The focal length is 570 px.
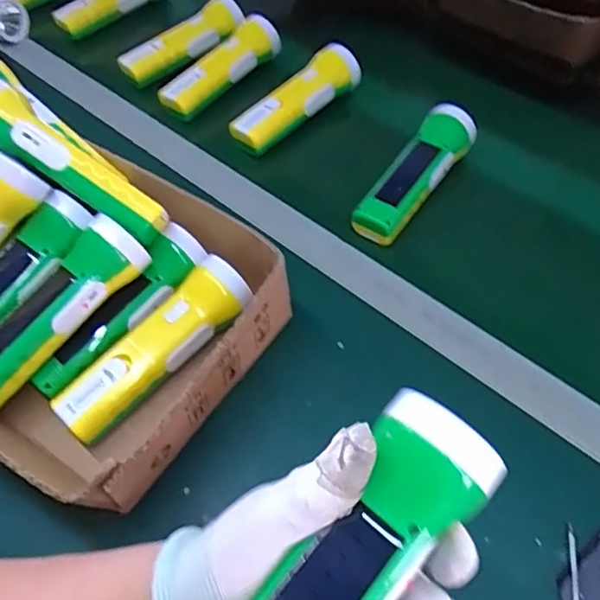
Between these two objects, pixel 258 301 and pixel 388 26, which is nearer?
pixel 258 301

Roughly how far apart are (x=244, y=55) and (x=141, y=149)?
0.595 ft

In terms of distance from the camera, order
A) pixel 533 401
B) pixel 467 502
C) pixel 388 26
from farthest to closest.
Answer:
pixel 388 26 → pixel 533 401 → pixel 467 502

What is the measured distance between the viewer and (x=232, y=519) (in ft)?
0.80

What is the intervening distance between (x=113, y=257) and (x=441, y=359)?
0.27 metres

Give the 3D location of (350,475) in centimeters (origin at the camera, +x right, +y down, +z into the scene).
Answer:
(1.9, 6.6, 21.6)

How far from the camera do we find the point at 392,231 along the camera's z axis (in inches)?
21.39

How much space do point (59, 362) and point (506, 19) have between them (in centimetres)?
63.3

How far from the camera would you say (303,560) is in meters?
0.23

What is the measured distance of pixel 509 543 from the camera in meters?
0.38

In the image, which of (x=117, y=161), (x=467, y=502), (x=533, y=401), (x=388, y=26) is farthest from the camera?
(x=388, y=26)

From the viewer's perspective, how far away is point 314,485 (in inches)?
8.66

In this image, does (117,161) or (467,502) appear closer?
(467,502)

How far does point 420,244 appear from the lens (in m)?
0.56

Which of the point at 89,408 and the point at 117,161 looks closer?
the point at 89,408

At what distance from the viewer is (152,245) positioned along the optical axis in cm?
46.6

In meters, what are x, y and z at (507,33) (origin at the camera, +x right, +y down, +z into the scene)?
(0.254, -0.327, 0.704)

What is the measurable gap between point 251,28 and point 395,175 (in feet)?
0.96

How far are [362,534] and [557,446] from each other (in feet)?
0.79

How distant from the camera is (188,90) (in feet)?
2.20

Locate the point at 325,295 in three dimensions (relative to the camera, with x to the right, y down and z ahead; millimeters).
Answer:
(21, -4, 484)

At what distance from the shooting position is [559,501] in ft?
1.30

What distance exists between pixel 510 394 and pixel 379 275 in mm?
147
